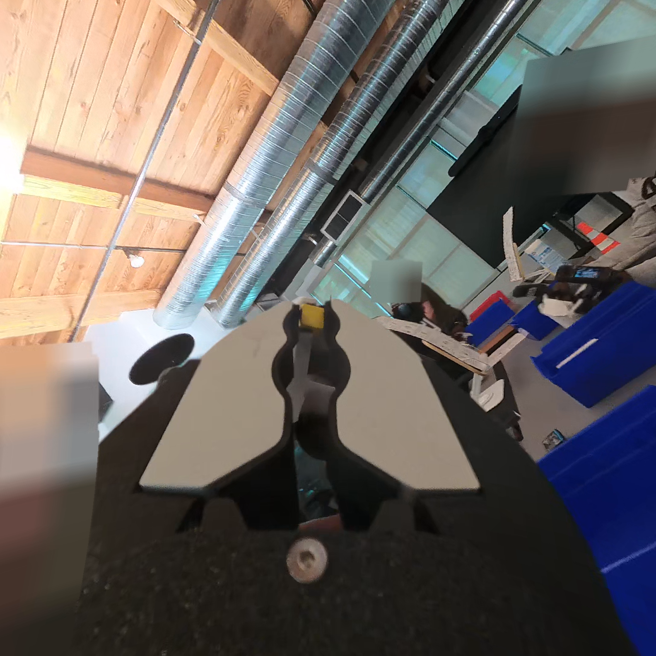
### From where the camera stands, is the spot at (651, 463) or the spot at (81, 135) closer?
the spot at (651, 463)

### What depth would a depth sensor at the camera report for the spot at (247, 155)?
2.73 m

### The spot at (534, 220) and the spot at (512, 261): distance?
1.50 m

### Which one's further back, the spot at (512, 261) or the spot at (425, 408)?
the spot at (512, 261)

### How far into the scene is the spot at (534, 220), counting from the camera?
3.30 m

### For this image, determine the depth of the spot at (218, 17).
2.29 m

